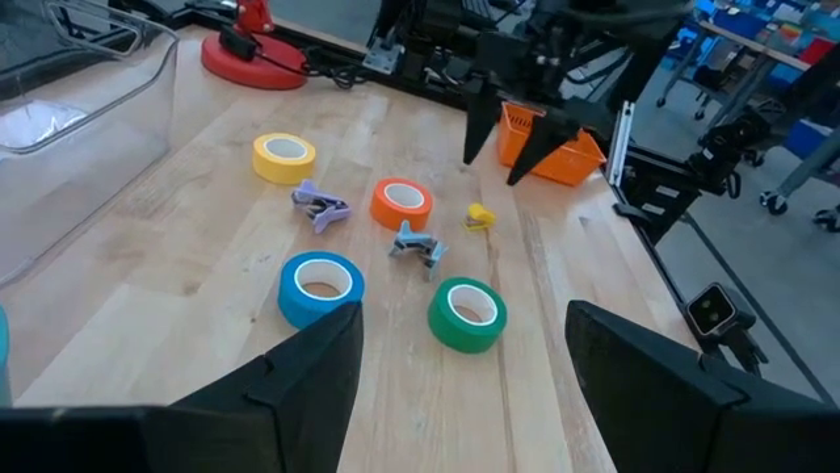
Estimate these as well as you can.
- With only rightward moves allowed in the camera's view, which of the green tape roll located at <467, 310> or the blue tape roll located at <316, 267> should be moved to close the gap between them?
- the blue tape roll
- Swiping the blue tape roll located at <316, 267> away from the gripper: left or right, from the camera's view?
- left
